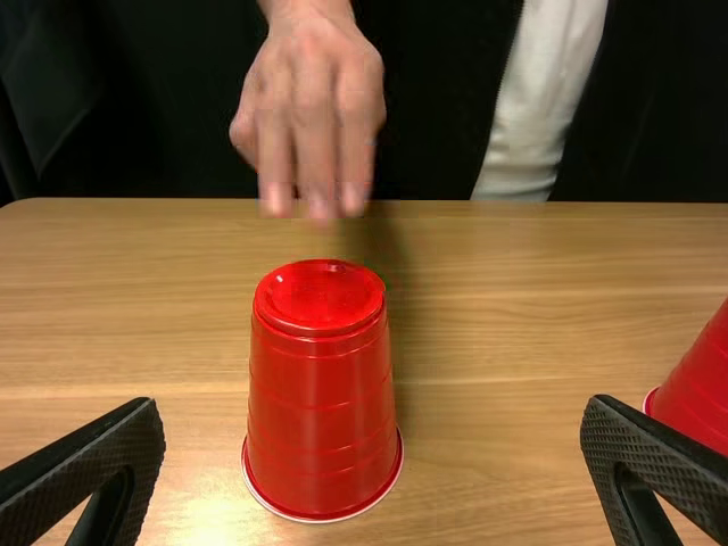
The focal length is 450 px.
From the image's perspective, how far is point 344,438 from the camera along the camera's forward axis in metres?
0.207

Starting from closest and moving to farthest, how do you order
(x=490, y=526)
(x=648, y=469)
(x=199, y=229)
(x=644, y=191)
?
1. (x=648, y=469)
2. (x=490, y=526)
3. (x=199, y=229)
4. (x=644, y=191)

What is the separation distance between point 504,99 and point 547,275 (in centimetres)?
29.0

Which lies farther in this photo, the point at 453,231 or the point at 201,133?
the point at 201,133

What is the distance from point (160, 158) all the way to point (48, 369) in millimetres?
411

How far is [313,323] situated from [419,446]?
13.3cm

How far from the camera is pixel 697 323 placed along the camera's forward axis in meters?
0.392

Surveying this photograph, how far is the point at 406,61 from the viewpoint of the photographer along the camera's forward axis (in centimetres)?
58.5

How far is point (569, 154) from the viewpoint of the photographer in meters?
0.669

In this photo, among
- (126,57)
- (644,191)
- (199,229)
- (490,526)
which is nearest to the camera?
(490,526)

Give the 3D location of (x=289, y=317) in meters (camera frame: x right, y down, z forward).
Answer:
(-0.033, 0.020, 0.185)

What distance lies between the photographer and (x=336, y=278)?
0.217 metres

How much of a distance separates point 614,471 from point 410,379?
0.831ft

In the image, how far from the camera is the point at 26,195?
2.112ft

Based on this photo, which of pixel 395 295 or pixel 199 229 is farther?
pixel 199 229

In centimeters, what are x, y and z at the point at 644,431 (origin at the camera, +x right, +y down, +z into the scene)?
(4.3, 2.5, 6.8)

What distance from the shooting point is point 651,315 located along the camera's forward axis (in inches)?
15.76

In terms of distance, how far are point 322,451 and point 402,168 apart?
0.512 m

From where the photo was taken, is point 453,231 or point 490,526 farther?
point 453,231

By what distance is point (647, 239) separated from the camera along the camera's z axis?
0.544m

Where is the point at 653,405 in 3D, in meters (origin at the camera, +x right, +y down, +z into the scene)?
(0.187, 0.088, 0.288)

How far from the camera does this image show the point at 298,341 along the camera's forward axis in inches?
7.21

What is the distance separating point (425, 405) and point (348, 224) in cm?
29.2
